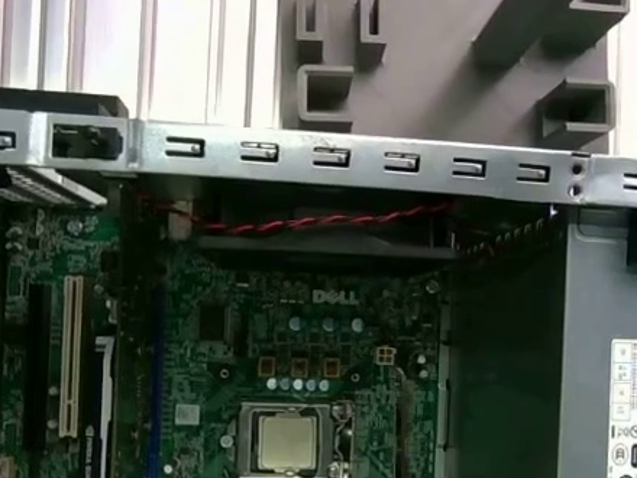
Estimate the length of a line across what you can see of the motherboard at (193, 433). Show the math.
Actual span ≈ 24.2 cm
Edge pixels: (2, 423), (434, 446)
Span in pixels = √((434 - 2)² + (446 - 423)²) = 433 px
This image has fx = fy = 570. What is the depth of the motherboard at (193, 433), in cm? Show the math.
Depth = focal length · actual span / span in pixels = 570 · 24.2 / 433 = 31.9 cm
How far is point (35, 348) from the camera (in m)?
0.308
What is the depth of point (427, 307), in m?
0.343
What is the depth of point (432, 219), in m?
0.198
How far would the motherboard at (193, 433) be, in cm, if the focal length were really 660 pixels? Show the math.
Depth = focal length · actual span / span in pixels = 660 · 24.2 / 433 = 36.9 cm
